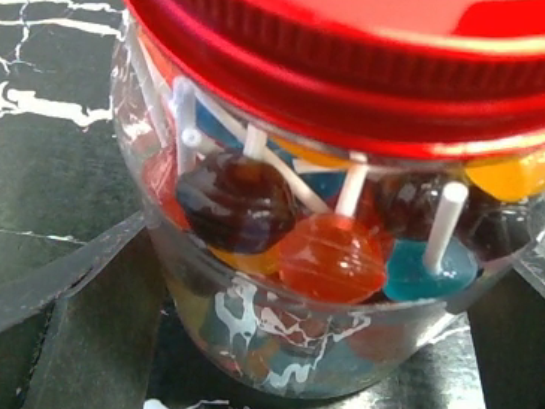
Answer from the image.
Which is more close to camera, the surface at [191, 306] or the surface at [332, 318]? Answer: The surface at [332, 318].
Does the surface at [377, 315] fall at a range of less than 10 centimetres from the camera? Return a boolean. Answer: True
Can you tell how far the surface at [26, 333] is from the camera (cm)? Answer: 8.2 centimetres.
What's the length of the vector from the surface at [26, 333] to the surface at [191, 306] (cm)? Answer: 3.8 centimetres.
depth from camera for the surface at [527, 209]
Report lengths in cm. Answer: 7.4 centimetres.
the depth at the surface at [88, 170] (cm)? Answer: 18.2 centimetres.
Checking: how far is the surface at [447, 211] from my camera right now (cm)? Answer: 7.0 centimetres.
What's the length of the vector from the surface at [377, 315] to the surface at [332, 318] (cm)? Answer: 0.7 centimetres.
